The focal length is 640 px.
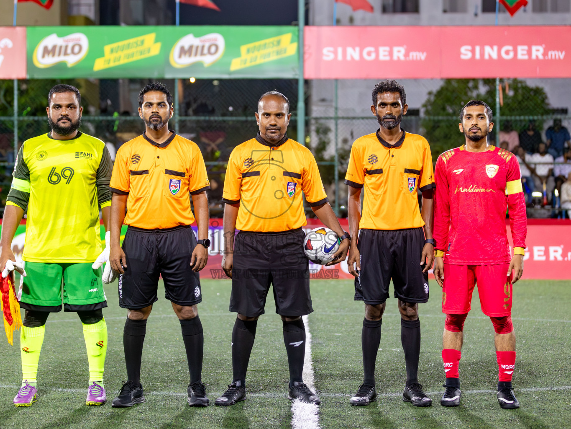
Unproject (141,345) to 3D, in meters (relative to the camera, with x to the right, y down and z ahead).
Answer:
(-1.00, 0.91, 4.45)

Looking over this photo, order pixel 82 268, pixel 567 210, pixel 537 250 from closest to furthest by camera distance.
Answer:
pixel 82 268
pixel 537 250
pixel 567 210

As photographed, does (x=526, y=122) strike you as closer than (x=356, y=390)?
No

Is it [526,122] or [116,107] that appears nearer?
[526,122]

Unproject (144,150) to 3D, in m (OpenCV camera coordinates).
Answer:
(-0.96, -0.43, 4.35)

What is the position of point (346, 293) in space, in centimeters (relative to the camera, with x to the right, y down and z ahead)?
(91, 119, 963)

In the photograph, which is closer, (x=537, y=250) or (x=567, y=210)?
(x=537, y=250)

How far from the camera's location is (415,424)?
155 inches

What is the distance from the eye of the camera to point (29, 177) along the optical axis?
4.42m

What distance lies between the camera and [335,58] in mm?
12221

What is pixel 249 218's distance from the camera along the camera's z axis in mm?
4395

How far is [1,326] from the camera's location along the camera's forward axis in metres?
7.16

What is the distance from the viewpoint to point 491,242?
4349mm

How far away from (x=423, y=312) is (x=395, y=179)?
3.96m

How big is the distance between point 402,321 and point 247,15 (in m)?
17.5

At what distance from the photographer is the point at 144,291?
14.2 feet

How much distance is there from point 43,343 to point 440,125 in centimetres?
1284

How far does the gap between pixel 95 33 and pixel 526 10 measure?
52.4 ft

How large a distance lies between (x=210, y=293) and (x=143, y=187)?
5.56 meters

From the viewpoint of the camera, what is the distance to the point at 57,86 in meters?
4.50

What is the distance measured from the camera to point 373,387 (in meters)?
4.48

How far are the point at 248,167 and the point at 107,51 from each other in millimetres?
9020

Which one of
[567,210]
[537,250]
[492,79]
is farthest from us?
[492,79]
